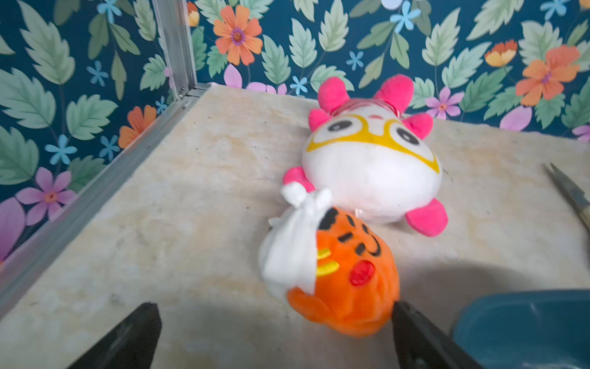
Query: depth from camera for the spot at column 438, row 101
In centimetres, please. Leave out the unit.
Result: 42.7
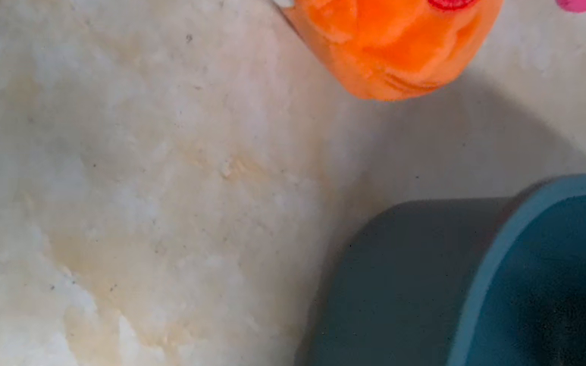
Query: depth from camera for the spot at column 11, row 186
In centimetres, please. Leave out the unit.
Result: 13.0
